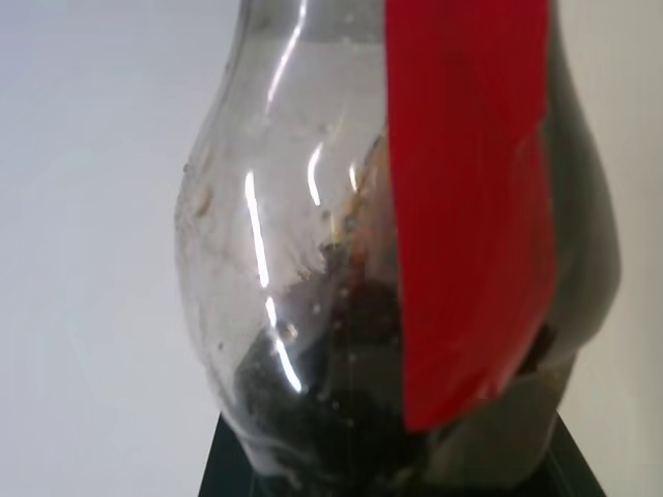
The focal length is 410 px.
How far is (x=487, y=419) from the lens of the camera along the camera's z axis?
2.84 inches

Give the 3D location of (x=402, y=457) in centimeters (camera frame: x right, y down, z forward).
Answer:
(1.1, 3.3, 6.4)

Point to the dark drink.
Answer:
(332, 413)

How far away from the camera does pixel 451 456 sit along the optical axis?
65mm

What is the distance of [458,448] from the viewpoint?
66 millimetres

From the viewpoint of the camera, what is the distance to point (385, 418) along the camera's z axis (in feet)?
0.228

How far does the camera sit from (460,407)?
0.260ft

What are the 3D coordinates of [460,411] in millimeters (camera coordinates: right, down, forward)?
(23, 29, 73)

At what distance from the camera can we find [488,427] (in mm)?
71

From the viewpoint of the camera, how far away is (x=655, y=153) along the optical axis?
0.243 meters

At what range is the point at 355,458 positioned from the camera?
0.217 ft
